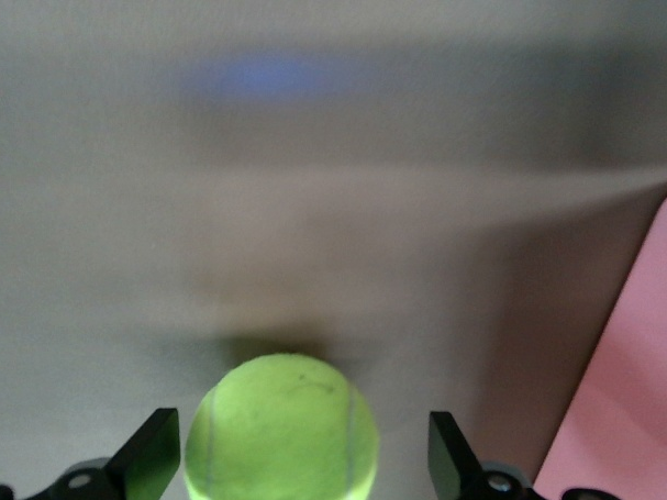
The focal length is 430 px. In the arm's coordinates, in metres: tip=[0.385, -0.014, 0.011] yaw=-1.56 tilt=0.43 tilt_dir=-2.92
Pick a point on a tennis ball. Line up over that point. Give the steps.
Tennis ball: at (281, 436)
Going straight down, the gripper lands at: (305, 385)
Offset right in the image ≈ -0.008 m
Offset up in the image ≈ 0.025 m (measured parallel to the ground, though from here the point appears below the landing spot)
Image right, in the arm's axes = (cos(yaw), sin(yaw)) = (cos(-1.56), sin(-1.56)) = (0.011, -1.000)
Image up, in the arm's axes = (-sin(yaw), cos(yaw)) = (1.000, 0.011)
Move = offset right · image right + offset up · image up = -0.008 · (0.011, -1.000) + 0.025 · (1.000, 0.011) = (0.025, 0.008) m
Target = tip + move = (0.385, -0.014) + (0.025, 0.008) = (0.410, -0.006) m
Length of the move = √(0.025² + 0.008²) = 0.026 m
Lined up before the move (within 0.02 m)? 0.026 ≥ 0.02, so no
